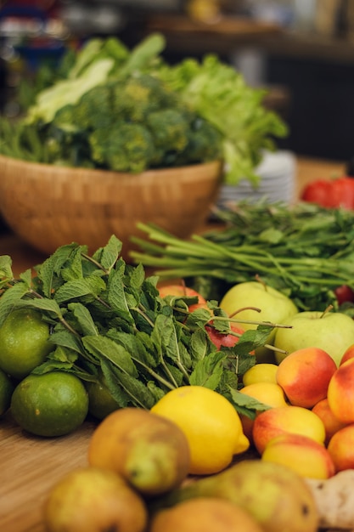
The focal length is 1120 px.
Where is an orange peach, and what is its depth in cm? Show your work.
Pixel: (300, 455)
Edges: (267, 444), (334, 468)
Size in pixels = sqrt((334 - 267)**2 + (468 - 444)**2) = 71 px
Actual size ~ 5.0 cm
Depth = focal length * actual size / size in pixels = 1120 * 5.0 / 71 = 78.9 cm
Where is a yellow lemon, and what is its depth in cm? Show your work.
Pixel: (205, 426)
Edges: (176, 388), (231, 461)
Size in pixels = sqrt((231 - 176)**2 + (461 - 388)**2) = 91 px
Actual size ~ 6.5 cm
Depth = focal length * actual size / size in pixels = 1120 * 6.5 / 91 = 80.0 cm
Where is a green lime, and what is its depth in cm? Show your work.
Pixel: (50, 404)
Edges: (11, 407), (87, 400)
Size in pixels = sqrt((87 - 11)**2 + (407 - 400)**2) = 76 px
Actual size ~ 5.8 cm
Depth = focal length * actual size / size in pixels = 1120 * 5.8 / 76 = 85.5 cm
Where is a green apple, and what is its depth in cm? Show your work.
Pixel: (264, 303)
Edges: (237, 285), (273, 360)
Size in pixels = sqrt((273 - 237)**2 + (360 - 285)**2) = 83 px
Actual size ~ 7.8 cm
Depth = focal length * actual size / size in pixels = 1120 * 7.8 / 83 = 105.3 cm
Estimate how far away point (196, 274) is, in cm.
114.0
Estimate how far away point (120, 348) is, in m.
0.84
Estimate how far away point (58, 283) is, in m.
0.89
